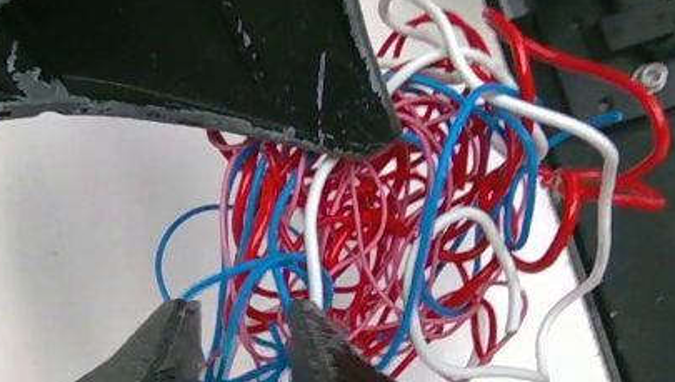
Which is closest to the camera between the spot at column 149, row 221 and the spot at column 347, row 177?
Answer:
spot at column 347, row 177
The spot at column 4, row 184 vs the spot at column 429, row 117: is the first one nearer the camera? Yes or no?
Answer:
No
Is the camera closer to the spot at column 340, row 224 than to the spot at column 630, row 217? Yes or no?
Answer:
Yes
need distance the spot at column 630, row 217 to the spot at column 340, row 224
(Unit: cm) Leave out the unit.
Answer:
19.6
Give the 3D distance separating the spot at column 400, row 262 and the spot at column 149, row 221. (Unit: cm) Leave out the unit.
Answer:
19.1
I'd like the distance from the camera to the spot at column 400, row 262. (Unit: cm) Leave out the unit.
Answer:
18.9
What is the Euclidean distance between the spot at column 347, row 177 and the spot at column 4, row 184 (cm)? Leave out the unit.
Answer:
24.8
